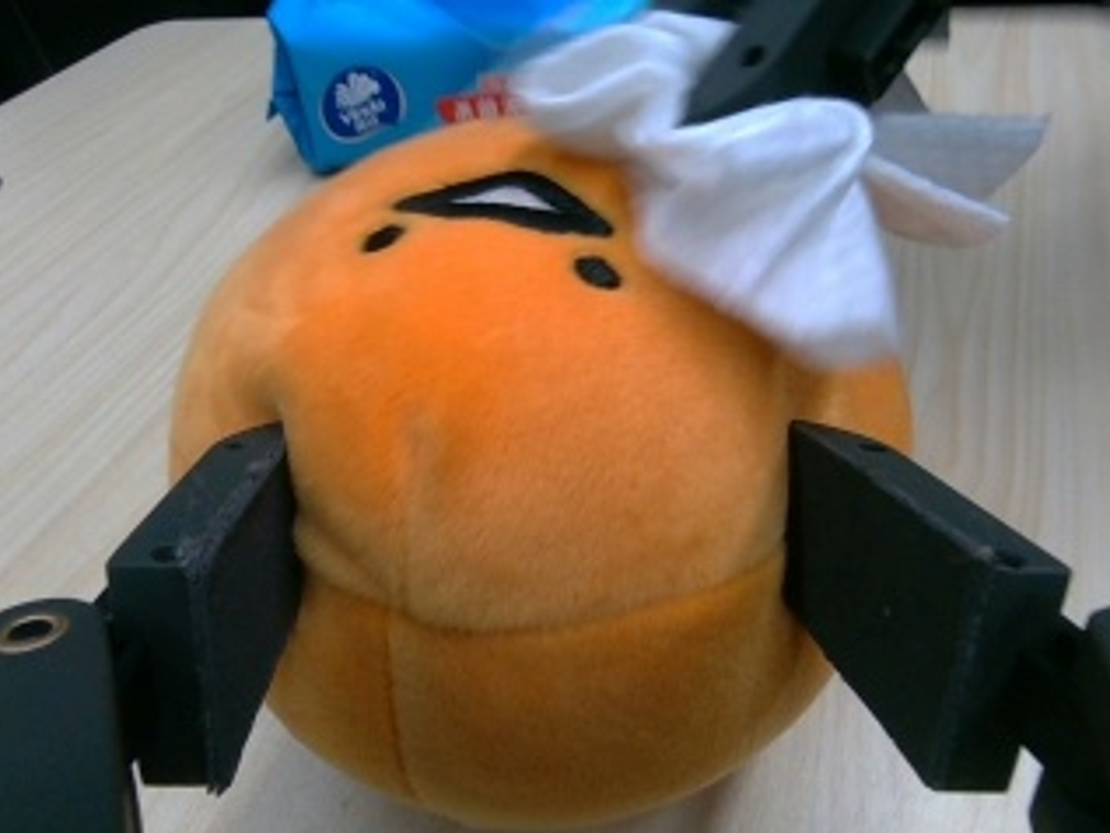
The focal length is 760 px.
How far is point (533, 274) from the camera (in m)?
0.083
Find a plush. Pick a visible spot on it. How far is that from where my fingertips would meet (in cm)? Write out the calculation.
Where the fingertips would meet: pixel (540, 470), depth ≈ 11.4 cm
Plush: pixel (551, 659), depth ≈ 7.6 cm
Forward = object depth - fingertip depth = 7.6 - 11.4 = -3.8 cm
Right of the fingertips ≈ -0.2 cm
Down from the fingertips ≈ 1.6 cm
Total distance = √(forward² + right² + down²) = √((-3.8)² + (-0.2)² + 1.6²) = 4.1 cm
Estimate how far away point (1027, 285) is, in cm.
22.6
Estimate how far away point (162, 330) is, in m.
0.273
